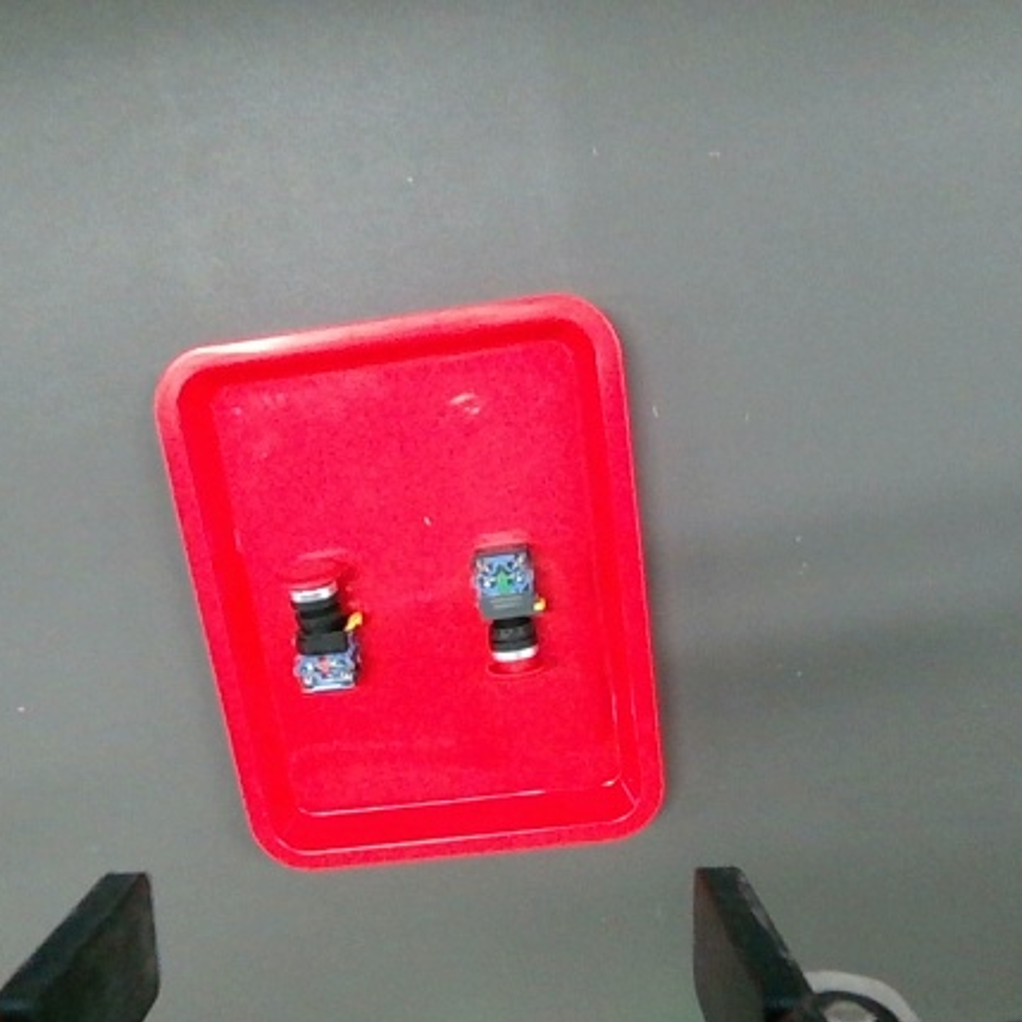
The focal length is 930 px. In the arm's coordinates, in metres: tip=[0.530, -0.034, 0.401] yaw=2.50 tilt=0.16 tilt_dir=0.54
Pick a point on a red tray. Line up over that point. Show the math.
Red tray: pixel (375, 446)
Where the gripper would land: (508, 530)
Gap right in the picture ≈ -0.078 m
Gap up in the picture ≈ 0.051 m
Picture right, in the arm's axes = (cos(yaw), sin(yaw)) = (cos(2.50), sin(2.50)) = (-0.801, 0.598)
Picture up, in the arm's axes = (-sin(yaw), cos(yaw)) = (-0.598, -0.801)
Move = gap right × picture right + gap up × picture up = -0.078 × (-0.801, 0.598) + 0.051 × (-0.598, -0.801) = (0.032, -0.087) m
Target = tip + move = (0.530, -0.034) + (0.032, -0.087) = (0.562, -0.121) m
Distance to move = √(0.032² + (-0.087)²) = 0.093 m
Already lined up (within 0.02 m)? 0.093 ≥ 0.02, so no
